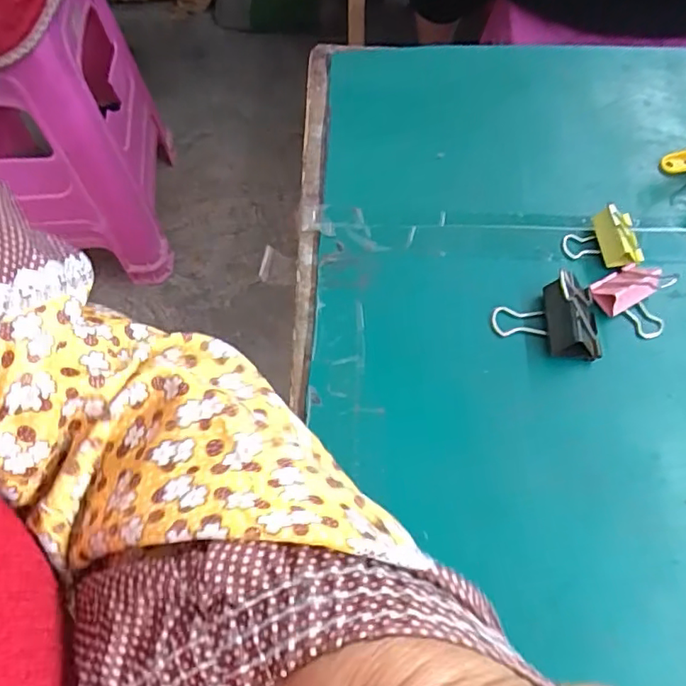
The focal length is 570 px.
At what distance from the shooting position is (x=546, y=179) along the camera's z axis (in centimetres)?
35.0

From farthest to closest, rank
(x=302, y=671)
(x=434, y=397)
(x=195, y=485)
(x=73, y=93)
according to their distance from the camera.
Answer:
(x=73, y=93) → (x=434, y=397) → (x=195, y=485) → (x=302, y=671)

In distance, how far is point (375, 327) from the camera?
30.1cm

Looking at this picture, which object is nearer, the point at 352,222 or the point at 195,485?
the point at 195,485

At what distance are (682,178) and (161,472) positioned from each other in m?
0.358

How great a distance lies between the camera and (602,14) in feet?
2.438

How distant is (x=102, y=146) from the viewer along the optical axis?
2.867ft

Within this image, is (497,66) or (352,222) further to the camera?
(497,66)

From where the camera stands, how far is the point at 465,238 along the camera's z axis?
0.327 m

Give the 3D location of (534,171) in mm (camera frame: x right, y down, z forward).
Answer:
(116, -103, 351)

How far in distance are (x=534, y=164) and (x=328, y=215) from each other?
5.14 inches

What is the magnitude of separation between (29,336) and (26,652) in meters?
0.092

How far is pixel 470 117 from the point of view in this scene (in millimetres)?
363

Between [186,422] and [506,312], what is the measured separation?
0.627 feet

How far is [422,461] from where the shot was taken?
26.8 centimetres

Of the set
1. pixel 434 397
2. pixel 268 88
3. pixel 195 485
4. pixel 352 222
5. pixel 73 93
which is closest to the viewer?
pixel 195 485

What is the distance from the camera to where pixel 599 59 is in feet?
1.249

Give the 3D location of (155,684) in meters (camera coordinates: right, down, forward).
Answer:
(-0.049, 0.089, 0.142)

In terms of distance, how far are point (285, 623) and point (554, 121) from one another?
34.0 cm

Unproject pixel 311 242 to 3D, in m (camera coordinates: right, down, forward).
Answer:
(-0.018, -0.057, 0.328)

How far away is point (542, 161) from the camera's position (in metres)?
0.354

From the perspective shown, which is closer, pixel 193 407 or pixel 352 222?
pixel 193 407

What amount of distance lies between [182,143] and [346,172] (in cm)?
99.2
